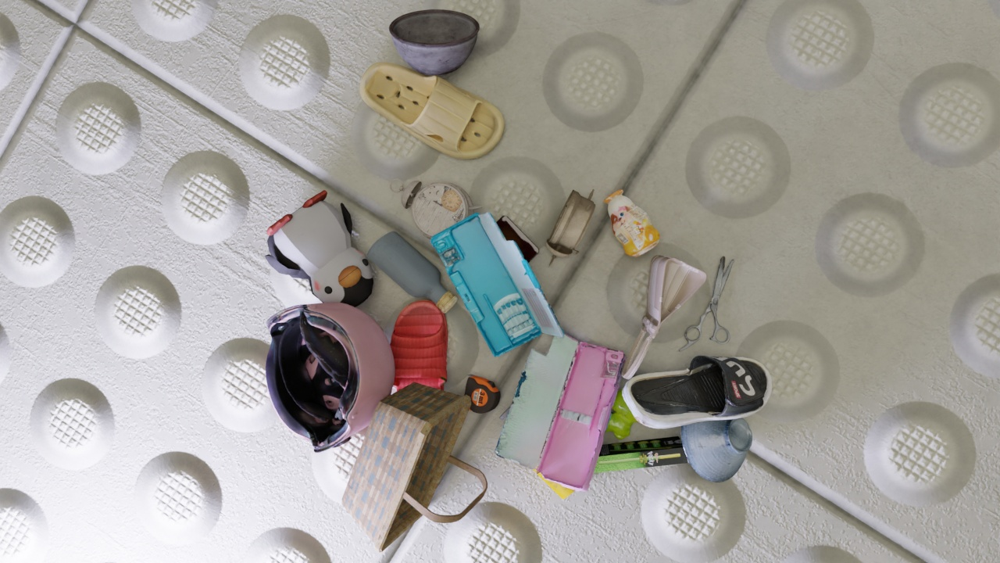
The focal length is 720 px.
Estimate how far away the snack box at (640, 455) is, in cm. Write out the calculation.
Opposite edges: (596, 461), (684, 451)
True size across the view ≈ 14.1 cm
Size in pixels = √((684 - 596)² + (461 - 451)²) = 89 px
Distance = focal length · true size / size in pixels = 720 · 14.1 / 89 = 114.1 cm
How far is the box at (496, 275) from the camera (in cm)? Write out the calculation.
Opposite edges: (461, 219), (526, 342)
True size across the view ≈ 22.4 cm
Size in pixels = √((526 - 461)² + (342 - 219)²) = 139 px
Distance = focal length · true size / size in pixels = 720 · 22.4 / 139 = 116.0 cm
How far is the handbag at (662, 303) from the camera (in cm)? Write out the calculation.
Opposite edges: (703, 271), (621, 377)
True size across the view ≈ 20.6 cm
Size in pixels = √((703 - 621)² + (377 - 271)²) = 134 px
Distance = focal length · true size / size in pixels = 720 · 20.6 / 134 = 110.7 cm
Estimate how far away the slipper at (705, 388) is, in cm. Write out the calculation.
Opposite edges: (624, 400), (771, 380)
True size across the view ≈ 22.5 cm
Size in pixels = √((771 - 624)² + (400 - 380)²) = 148 px
Distance = focal length · true size / size in pixels = 720 · 22.5 / 148 = 109.5 cm
